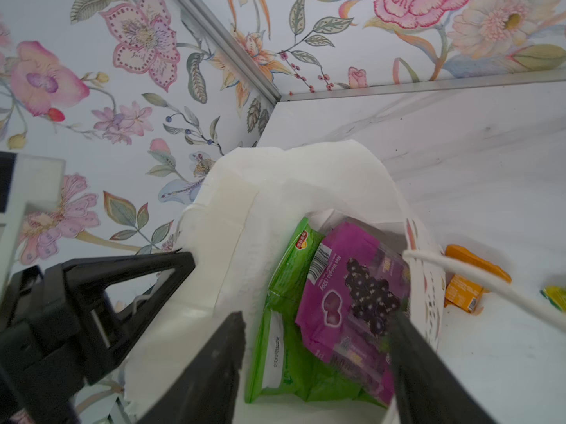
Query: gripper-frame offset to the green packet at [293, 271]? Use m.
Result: In the gripper frame, the offset from the fingertips to the green packet at [293, 271] is 0.024 meters to the left, 0.113 meters down and 0.142 meters forward.
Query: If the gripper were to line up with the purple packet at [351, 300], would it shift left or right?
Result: To line up with the purple packet at [351, 300], the gripper must shift right.
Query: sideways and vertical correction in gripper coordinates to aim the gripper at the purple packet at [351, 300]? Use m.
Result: The alignment correction needed for the purple packet at [351, 300] in the end effector's frame is 0.036 meters to the right and 0.139 meters down.
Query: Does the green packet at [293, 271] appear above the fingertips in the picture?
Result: Yep.
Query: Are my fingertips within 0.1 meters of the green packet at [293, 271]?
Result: Nope.
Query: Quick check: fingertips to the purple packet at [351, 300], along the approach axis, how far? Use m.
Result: The axial distance from the jaws to the purple packet at [351, 300] is 0.129 meters.
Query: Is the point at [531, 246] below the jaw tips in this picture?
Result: Nope.
